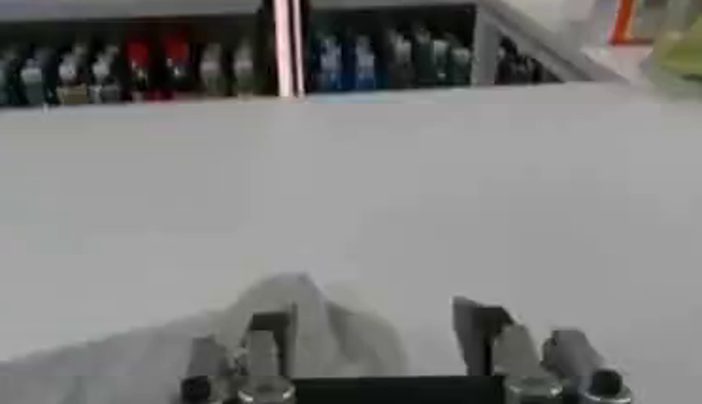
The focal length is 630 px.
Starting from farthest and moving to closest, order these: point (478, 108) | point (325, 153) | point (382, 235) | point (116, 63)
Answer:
1. point (116, 63)
2. point (478, 108)
3. point (325, 153)
4. point (382, 235)

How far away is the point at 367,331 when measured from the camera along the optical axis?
318 mm

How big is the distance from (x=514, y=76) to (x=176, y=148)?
1.064m

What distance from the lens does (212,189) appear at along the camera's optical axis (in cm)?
43.9

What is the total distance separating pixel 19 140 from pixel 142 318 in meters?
0.264

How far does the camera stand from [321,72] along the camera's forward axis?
52.95 inches

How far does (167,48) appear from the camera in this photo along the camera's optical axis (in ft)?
4.324

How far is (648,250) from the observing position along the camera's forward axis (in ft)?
1.247

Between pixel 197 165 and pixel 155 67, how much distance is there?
931mm

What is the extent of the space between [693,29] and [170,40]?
3.397ft

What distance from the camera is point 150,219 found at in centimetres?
40.5

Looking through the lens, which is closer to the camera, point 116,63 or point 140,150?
point 140,150

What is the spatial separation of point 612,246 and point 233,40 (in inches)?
48.05

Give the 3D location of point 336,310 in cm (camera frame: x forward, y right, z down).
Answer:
(32.8, -0.7, 5.6)

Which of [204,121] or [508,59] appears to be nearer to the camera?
[204,121]

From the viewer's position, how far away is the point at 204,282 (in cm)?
35.1

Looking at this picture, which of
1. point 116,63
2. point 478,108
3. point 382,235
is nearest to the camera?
point 382,235

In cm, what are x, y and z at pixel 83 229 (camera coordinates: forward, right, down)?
(39.6, -16.8, 1.7)

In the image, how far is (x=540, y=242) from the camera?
386 mm

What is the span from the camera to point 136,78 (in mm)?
1295

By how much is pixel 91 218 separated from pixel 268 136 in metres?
0.159

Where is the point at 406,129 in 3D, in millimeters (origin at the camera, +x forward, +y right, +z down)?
(525, 47, -61)

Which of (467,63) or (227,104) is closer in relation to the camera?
(227,104)
